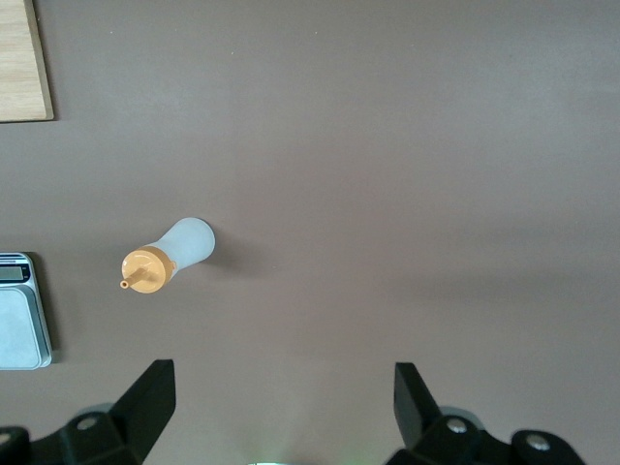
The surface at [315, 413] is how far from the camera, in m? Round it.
About 0.65 meters.
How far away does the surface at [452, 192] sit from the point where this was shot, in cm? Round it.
About 54 centimeters.
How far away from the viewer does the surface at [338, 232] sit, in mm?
About 569 millimeters.
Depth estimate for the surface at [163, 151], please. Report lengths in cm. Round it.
About 56 centimeters.
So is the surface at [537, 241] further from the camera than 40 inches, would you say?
No.
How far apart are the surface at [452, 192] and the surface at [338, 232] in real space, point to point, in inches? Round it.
About 7 inches.
